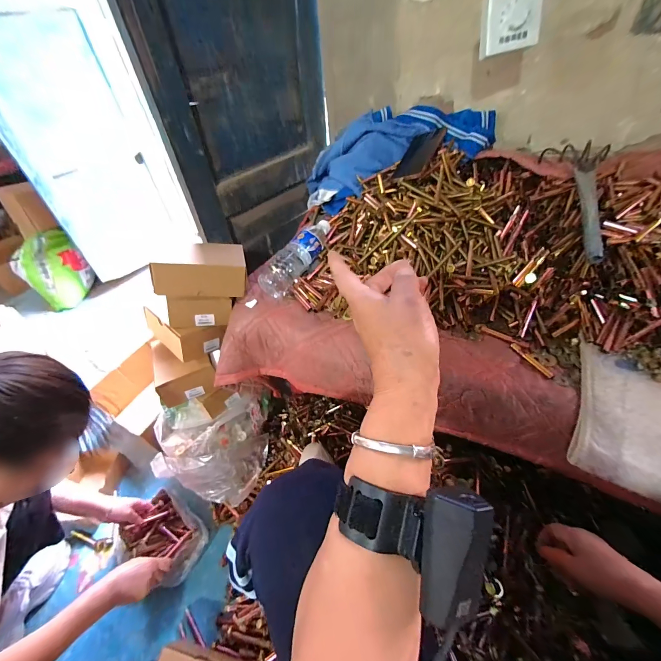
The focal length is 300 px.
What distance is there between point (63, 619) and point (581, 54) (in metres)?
1.343

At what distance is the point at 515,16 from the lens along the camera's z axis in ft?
1.605

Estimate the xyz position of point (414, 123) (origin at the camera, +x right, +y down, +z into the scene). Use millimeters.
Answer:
(188, -463, 679)

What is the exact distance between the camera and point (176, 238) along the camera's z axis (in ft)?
5.207

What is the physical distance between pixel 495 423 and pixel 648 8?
2.393ft

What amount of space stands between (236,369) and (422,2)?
33.57 inches

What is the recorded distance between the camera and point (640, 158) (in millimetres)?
564

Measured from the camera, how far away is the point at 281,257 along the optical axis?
697 millimetres

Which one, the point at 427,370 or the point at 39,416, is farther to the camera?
the point at 39,416

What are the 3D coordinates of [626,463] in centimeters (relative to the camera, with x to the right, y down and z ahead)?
(37.8, 17.0, 38.8)

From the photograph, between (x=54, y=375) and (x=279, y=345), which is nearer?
(x=54, y=375)

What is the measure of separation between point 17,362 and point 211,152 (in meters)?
0.579

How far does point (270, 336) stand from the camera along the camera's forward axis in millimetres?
624

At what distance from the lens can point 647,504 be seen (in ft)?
1.282

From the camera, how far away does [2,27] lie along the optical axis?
0.934 m

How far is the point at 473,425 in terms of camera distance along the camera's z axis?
20.10 inches

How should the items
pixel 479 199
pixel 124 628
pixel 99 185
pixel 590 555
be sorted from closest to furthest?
1. pixel 590 555
2. pixel 479 199
3. pixel 124 628
4. pixel 99 185

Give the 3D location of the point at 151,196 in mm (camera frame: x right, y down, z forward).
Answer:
(-839, -631, 1428)

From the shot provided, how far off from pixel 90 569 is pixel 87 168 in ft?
4.504

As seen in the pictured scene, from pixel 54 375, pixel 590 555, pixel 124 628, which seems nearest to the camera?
pixel 590 555

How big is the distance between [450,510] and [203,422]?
711mm

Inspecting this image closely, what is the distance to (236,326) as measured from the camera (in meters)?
0.646
